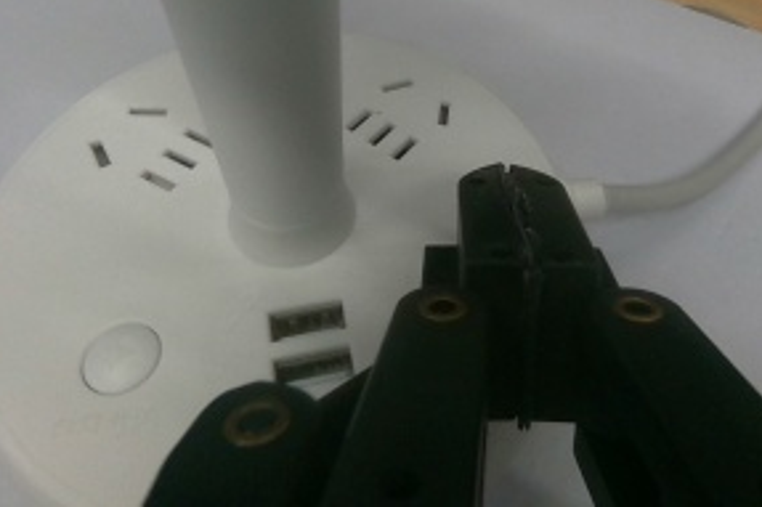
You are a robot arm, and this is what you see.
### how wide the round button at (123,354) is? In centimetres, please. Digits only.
1.2

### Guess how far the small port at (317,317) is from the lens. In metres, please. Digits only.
0.102

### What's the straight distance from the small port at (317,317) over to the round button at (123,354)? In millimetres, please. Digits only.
32

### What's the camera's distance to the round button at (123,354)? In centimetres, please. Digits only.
9.5

